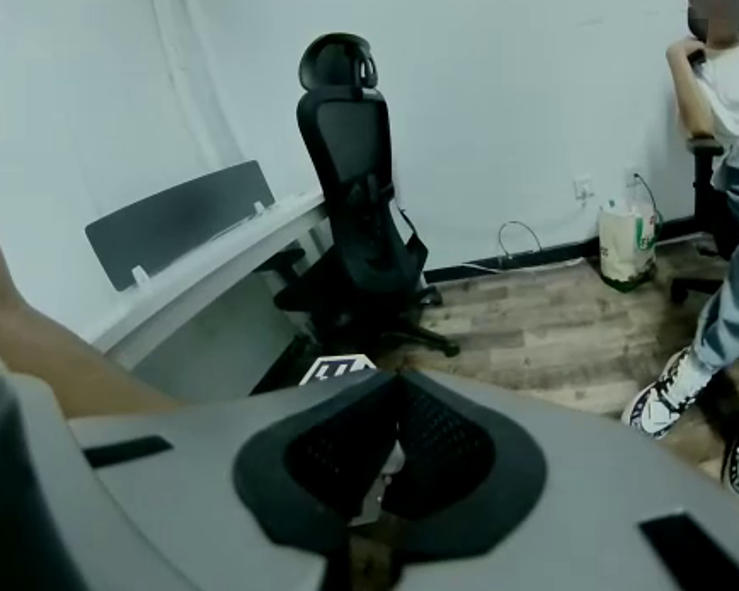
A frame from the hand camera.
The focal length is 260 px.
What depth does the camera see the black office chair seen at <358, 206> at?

76.4 centimeters.

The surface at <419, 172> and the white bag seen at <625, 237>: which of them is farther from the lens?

The surface at <419, 172>.

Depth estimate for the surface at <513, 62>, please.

66.4 centimeters.

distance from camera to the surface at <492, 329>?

101.1 centimeters.

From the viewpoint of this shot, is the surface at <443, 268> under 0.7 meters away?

No.

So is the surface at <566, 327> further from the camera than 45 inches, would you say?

No.

